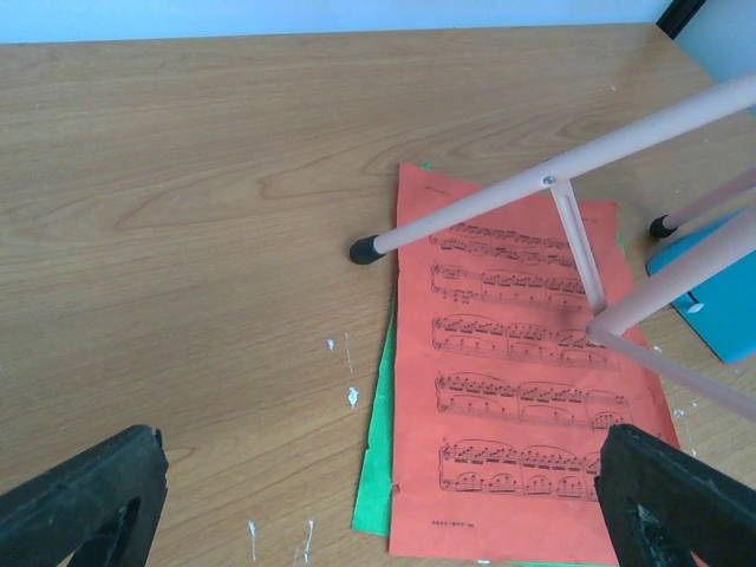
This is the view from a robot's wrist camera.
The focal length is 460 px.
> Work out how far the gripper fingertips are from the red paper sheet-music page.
247 millimetres.
